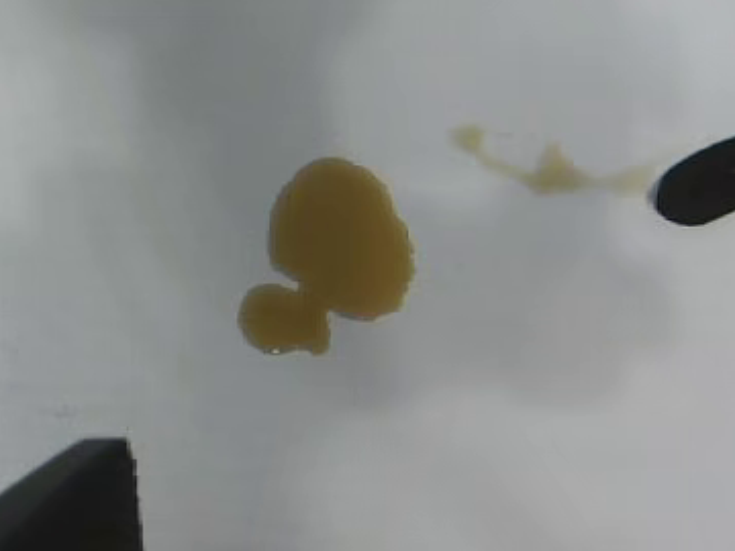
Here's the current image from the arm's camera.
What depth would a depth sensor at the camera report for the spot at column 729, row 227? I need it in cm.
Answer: 25.8
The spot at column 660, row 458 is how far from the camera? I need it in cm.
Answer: 26.8
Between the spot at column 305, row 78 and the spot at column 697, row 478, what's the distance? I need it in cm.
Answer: 15.0
